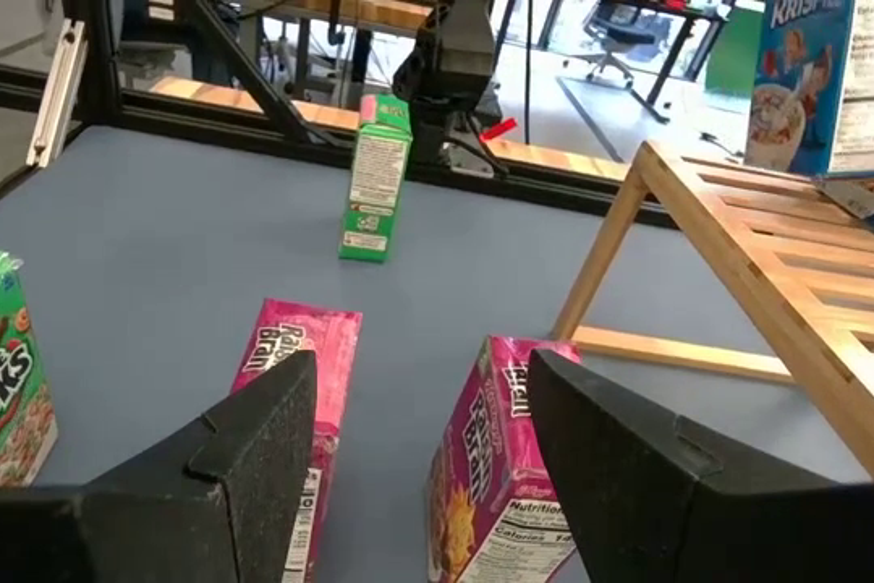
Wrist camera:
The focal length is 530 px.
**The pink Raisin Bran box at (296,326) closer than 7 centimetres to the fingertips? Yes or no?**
no

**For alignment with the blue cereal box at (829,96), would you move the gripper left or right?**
right

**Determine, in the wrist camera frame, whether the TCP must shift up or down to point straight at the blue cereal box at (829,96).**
up

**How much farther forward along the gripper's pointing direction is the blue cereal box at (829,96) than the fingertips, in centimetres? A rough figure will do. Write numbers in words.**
seventeen centimetres

